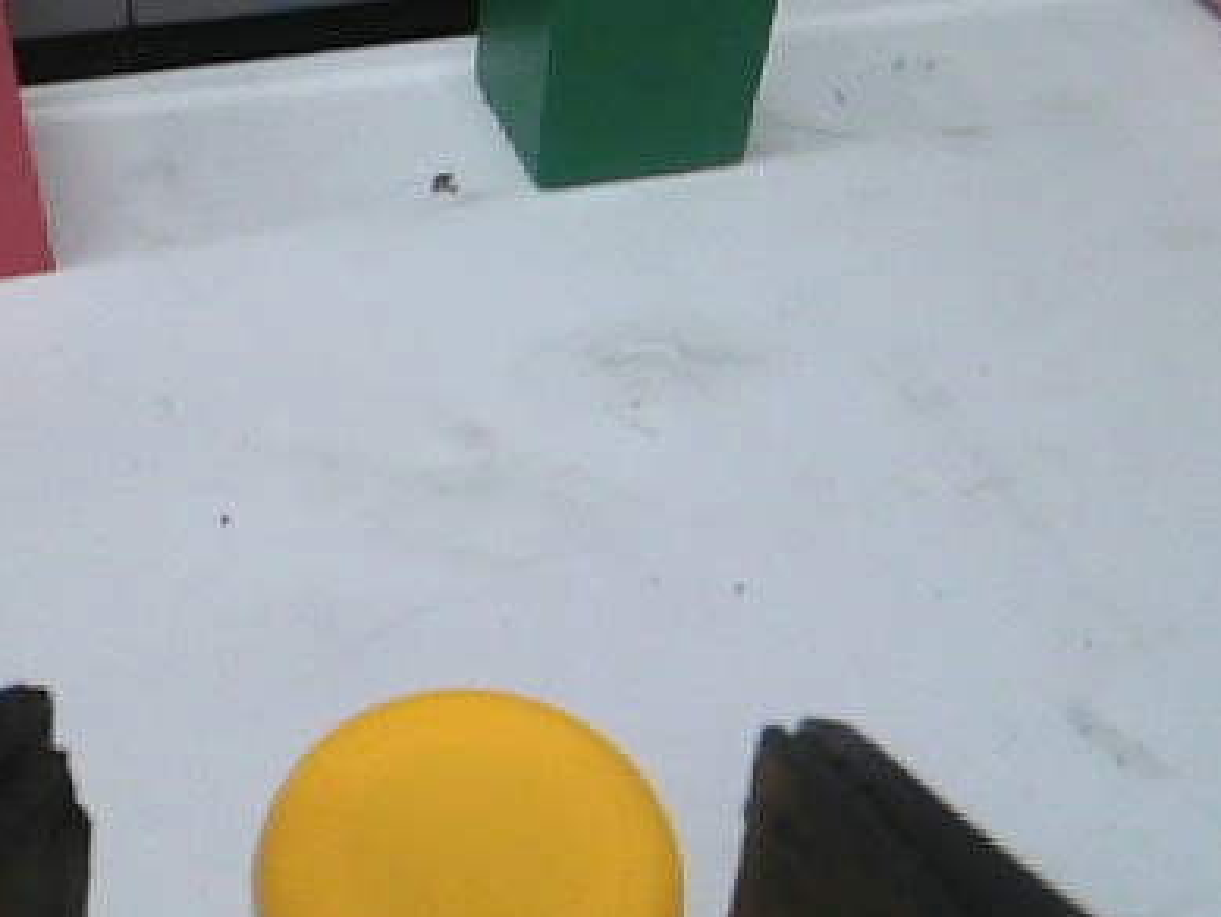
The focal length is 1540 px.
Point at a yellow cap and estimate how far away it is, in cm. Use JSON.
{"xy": [472, 865], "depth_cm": 12.9}
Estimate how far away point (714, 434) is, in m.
0.279
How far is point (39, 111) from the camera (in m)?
0.344
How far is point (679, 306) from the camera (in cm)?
30.6
